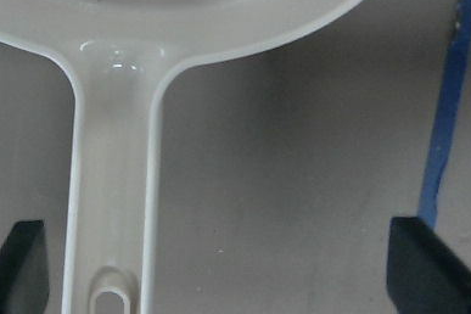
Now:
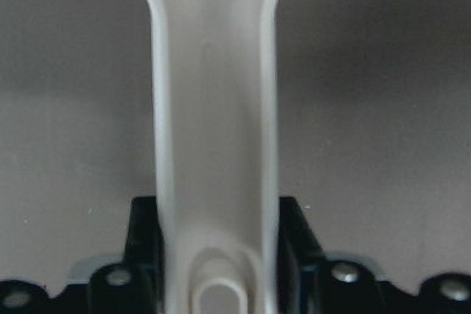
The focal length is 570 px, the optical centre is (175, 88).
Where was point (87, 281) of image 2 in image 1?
on the gripper
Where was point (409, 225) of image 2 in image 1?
[302, 276]
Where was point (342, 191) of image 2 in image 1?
[249, 241]
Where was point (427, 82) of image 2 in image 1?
[323, 160]
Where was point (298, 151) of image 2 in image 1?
[216, 204]
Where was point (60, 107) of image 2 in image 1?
[27, 146]
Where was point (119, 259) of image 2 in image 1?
on the gripper
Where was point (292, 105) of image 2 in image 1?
[214, 166]
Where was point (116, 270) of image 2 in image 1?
on the gripper
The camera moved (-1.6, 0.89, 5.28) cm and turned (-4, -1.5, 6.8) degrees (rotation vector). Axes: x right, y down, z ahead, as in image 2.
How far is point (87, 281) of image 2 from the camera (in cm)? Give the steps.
Match in image 1: it moves with the camera, so can't triangulate
Estimated depth: about 11.0 cm
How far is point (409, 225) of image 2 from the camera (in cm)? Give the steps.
Match in image 1: (302, 276)
Lens distortion: small
Without the rotation = (302, 276) rotated by (4, 1.5, -6.8) degrees = (334, 217)
Shift in x = 334 - 409 = -75 px
Pixels from centre = 334 - 175 = 159 px
Depth = (focal length * move right - pixels from centre * move ahead) / shift = (570 * (-1.6) - 159 * 5.28) / (-75) = (-912 - 839.52) / (-75) = -1751.52 / (-75) = 23.4 cm
